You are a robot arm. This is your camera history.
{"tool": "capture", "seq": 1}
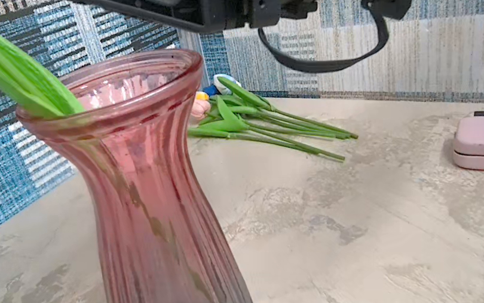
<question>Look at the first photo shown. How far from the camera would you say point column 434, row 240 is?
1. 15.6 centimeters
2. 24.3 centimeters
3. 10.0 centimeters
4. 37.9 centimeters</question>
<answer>4</answer>
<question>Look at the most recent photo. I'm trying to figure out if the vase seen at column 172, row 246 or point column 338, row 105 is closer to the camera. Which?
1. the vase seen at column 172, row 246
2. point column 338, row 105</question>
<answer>1</answer>
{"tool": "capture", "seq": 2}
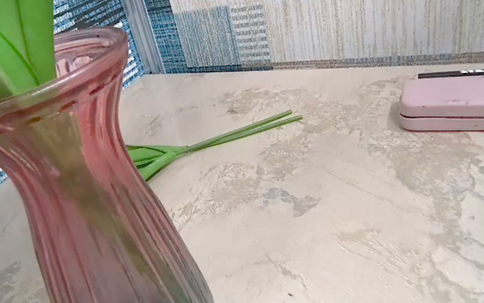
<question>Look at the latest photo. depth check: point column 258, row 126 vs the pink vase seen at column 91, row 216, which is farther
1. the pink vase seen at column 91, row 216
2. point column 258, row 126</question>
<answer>2</answer>
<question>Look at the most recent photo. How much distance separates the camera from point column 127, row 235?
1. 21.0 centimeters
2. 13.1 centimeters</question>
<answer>1</answer>
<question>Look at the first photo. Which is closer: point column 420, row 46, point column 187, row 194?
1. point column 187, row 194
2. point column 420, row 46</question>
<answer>1</answer>
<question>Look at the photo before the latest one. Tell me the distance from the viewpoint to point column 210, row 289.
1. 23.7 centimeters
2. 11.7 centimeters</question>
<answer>1</answer>
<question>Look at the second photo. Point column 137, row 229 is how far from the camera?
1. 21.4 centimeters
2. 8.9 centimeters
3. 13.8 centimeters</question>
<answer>1</answer>
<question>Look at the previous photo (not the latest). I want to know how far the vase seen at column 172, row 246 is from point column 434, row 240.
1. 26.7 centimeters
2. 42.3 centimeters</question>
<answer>1</answer>
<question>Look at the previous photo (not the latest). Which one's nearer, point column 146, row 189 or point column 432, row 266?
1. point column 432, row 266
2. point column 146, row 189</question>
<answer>2</answer>
